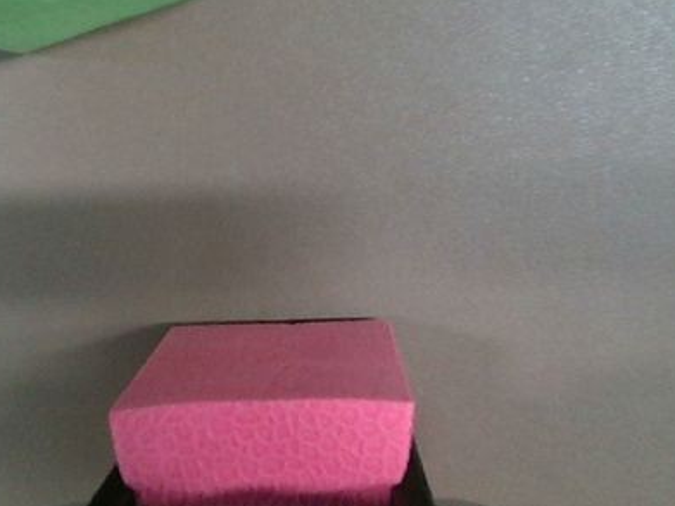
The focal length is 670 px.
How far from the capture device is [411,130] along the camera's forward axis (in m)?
0.189

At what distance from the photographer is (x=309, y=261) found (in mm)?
196

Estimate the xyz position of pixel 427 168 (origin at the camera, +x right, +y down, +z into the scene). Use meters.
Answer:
(0.026, -0.024, 0.191)

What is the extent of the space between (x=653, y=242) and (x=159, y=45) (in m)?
0.152

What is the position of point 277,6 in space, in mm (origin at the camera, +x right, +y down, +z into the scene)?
(-17, -70, 184)

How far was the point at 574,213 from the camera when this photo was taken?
192mm

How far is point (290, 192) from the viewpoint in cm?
19.3

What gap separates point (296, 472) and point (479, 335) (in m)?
0.088

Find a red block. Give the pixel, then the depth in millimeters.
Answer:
[263,456], 127 millimeters

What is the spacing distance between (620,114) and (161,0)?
0.131 metres

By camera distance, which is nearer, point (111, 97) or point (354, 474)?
point (354, 474)

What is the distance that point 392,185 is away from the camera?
0.630ft

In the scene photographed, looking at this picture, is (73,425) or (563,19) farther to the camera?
(73,425)

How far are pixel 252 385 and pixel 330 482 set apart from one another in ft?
0.076

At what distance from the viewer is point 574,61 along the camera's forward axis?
7.28 inches

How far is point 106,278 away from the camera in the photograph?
0.198m

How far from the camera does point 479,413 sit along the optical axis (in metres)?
0.203

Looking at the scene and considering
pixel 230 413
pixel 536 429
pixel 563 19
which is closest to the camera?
pixel 230 413
